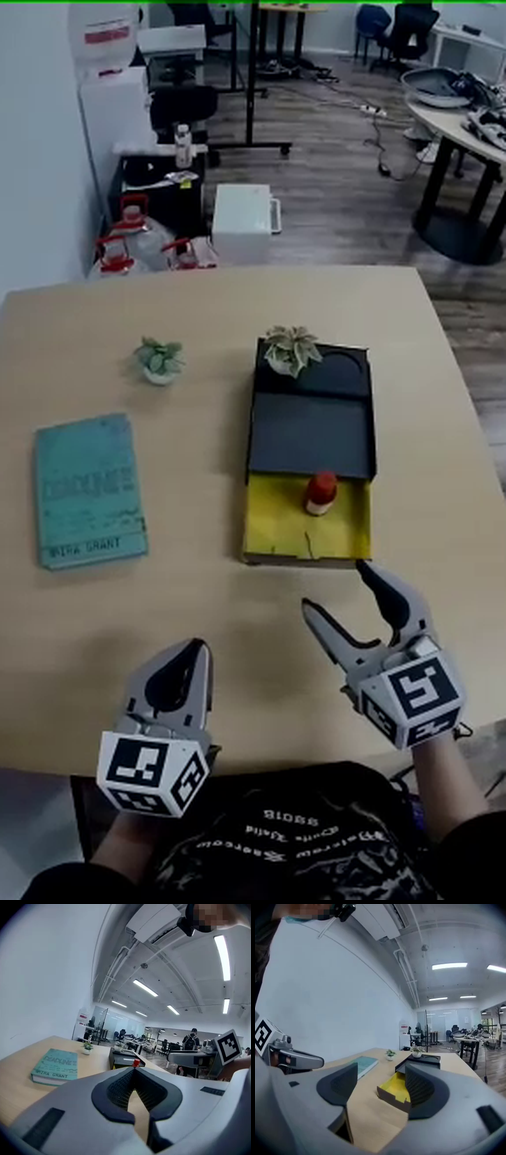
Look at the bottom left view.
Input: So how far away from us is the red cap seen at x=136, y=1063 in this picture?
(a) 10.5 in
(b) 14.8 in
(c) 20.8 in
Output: (b)
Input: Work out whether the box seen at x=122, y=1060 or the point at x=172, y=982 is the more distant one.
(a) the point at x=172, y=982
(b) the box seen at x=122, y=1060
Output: (a)
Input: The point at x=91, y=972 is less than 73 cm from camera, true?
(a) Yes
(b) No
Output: (b)
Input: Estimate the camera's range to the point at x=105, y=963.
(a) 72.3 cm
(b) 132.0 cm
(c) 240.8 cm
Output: (c)
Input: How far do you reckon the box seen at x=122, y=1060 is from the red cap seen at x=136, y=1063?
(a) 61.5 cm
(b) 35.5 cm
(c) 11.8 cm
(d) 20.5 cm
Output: (c)
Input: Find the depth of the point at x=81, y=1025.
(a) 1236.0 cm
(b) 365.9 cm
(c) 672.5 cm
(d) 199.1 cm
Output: (d)
